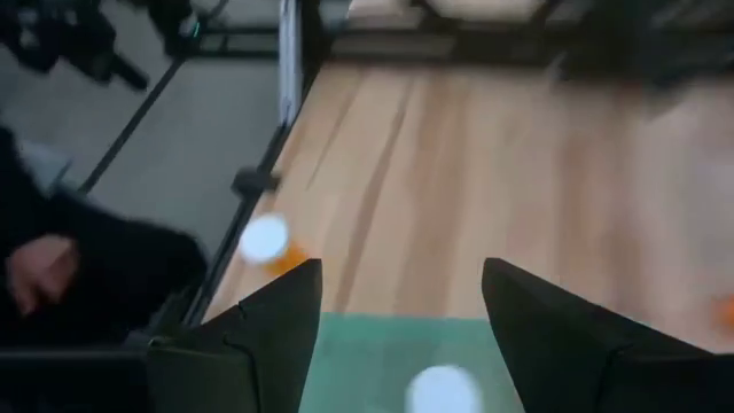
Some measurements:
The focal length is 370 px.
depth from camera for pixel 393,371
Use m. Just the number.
0.317

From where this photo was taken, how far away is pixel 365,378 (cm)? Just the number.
31.8

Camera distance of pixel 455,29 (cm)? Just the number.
48.6

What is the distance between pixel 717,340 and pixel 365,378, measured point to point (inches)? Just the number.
10.9

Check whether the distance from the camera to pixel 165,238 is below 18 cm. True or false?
False

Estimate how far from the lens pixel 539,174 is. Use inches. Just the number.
15.2

